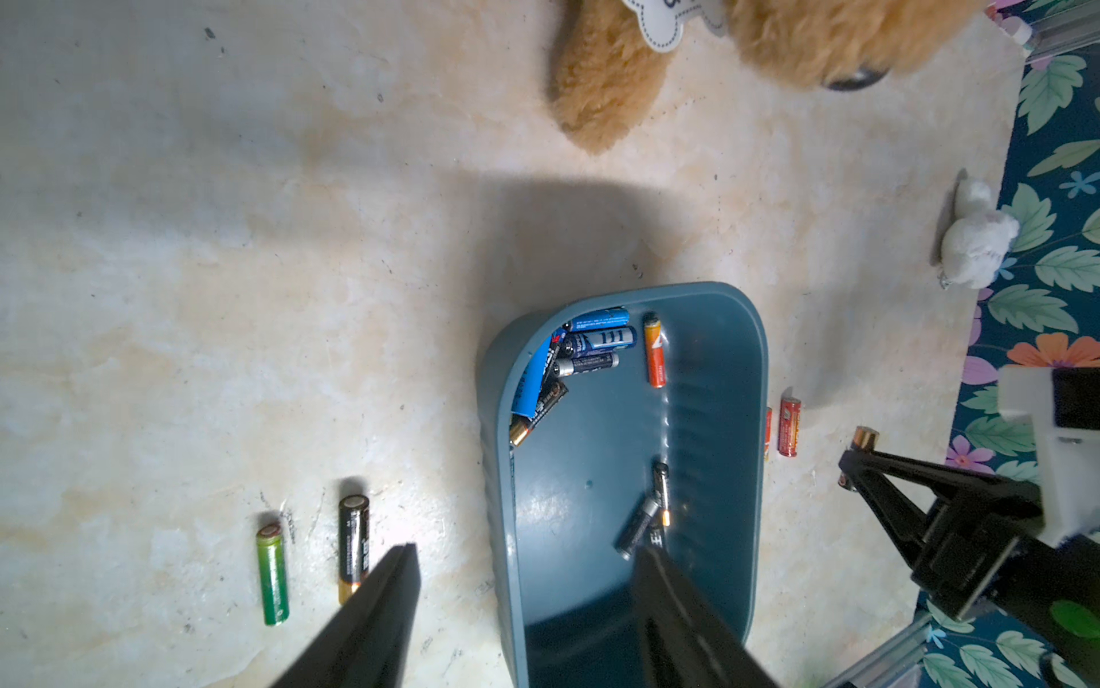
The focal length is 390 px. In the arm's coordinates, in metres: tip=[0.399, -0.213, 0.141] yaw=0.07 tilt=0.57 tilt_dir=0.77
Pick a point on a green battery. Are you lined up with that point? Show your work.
Green battery: pixel (269, 538)
Where the gripper would land: (432, 421)
Gap right in the image ≈ -0.074 m
Gap up in the image ≈ -0.039 m
Image right, in the arm's axes = (cos(yaw), sin(yaw)) = (cos(0.07), sin(0.07)) = (0.998, 0.070)
Image up, in the arm's axes = (-sin(yaw), cos(yaw)) = (-0.070, 0.998)
Move = gap right × image right + gap up × image up = -0.074 × (0.998, 0.070) + (-0.039) × (-0.070, 0.998) = (-0.071, -0.044) m
Target = tip + move = (0.399, -0.213) + (-0.071, -0.044) = (0.328, -0.257) m
Length of the move = √((-0.071)² + (-0.044)²) = 0.084 m
Lined up (within 0.02 m)? 0.084 ≥ 0.02, so no
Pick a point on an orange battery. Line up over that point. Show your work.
Orange battery: pixel (655, 337)
Where the gripper would land: (432, 421)
Gap right in the image ≈ 0.141 m
Gap up in the image ≈ 0.037 m
Image right, in the arm's axes = (cos(yaw), sin(yaw)) = (cos(0.07), sin(0.07)) = (0.998, 0.070)
Image up, in the arm's axes = (-sin(yaw), cos(yaw)) = (-0.070, 0.998)
Move = gap right × image right + gap up × image up = 0.141 × (0.998, 0.070) + 0.037 × (-0.070, 0.998) = (0.138, 0.047) m
Target = tip + move = (0.399, -0.213) + (0.138, 0.047) = (0.537, -0.166) m
Length of the move = √(0.138² + 0.047²) = 0.146 m
Already lined up (within 0.02 m)? 0.146 ≥ 0.02, so no
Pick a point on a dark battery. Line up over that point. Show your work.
Dark battery: pixel (353, 505)
Where the gripper would land: (432, 421)
Gap right in the image ≈ -0.039 m
Gap up in the image ≈ -0.030 m
Image right, in the arm's axes = (cos(yaw), sin(yaw)) = (cos(0.07), sin(0.07)) = (0.998, 0.070)
Image up, in the arm's axes = (-sin(yaw), cos(yaw)) = (-0.070, 0.998)
Move = gap right × image right + gap up × image up = -0.039 × (0.998, 0.070) + (-0.030) × (-0.070, 0.998) = (-0.037, -0.033) m
Target = tip + move = (0.399, -0.213) + (-0.037, -0.033) = (0.362, -0.246) m
Length of the move = √((-0.037)² + (-0.033)²) = 0.050 m
Already lined up (within 0.02 m)? 0.050 ≥ 0.02, so no
